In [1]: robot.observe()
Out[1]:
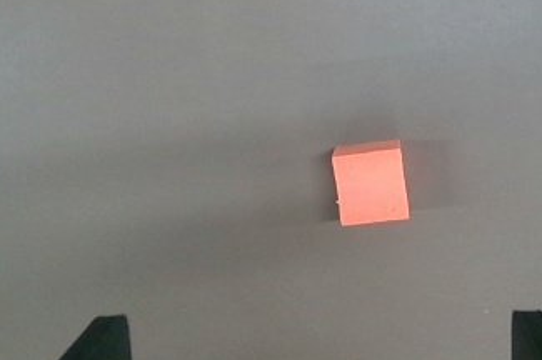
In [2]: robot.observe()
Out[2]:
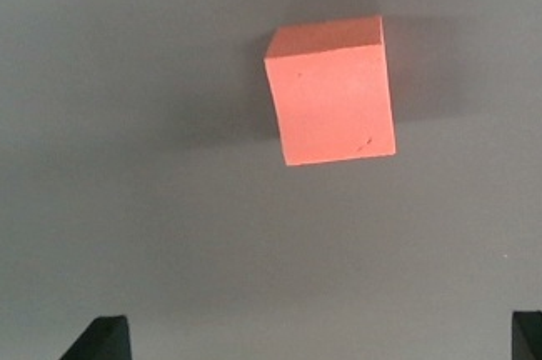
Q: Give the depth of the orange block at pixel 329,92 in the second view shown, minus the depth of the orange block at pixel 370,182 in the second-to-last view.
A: -8.7 inches.
